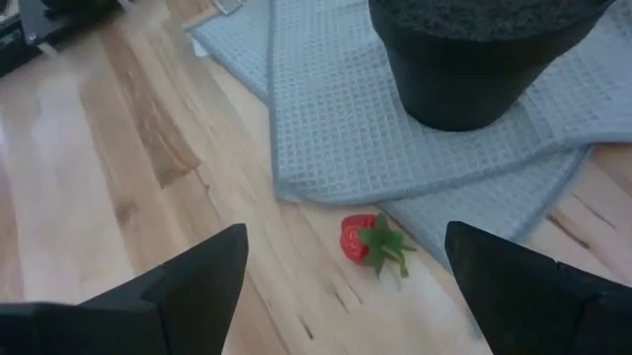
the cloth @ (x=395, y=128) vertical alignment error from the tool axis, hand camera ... Up 8 millimetres
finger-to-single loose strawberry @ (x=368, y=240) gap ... 76 millimetres
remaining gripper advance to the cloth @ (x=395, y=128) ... 139 millimetres
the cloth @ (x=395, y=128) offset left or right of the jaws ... Right 47 millimetres
